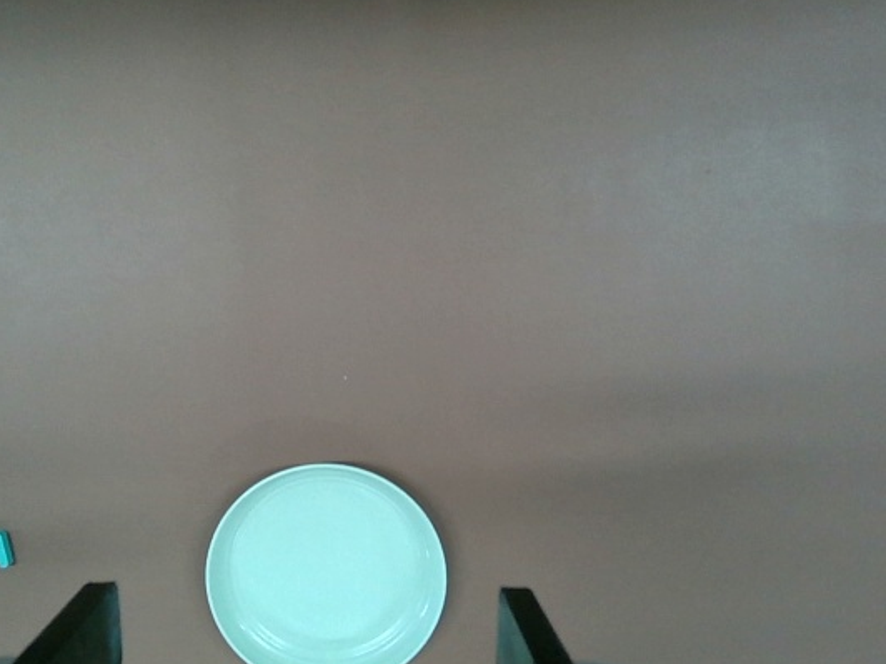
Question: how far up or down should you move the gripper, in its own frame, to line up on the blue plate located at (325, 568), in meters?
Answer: 0.156 metres down

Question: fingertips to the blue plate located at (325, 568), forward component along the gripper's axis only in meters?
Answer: 0.371 metres

